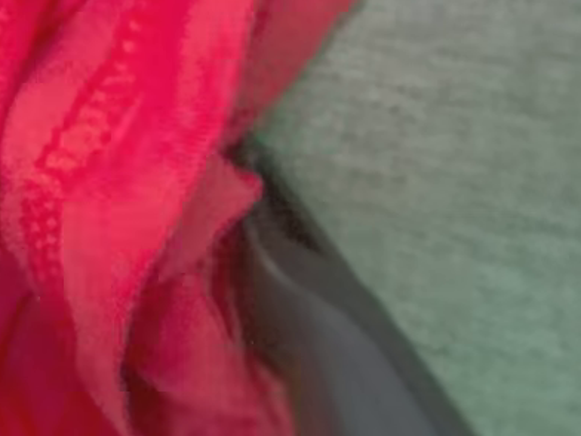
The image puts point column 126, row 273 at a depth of 0.077 m.
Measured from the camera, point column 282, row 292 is 0.085 m away.
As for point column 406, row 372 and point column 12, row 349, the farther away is point column 12, row 349.
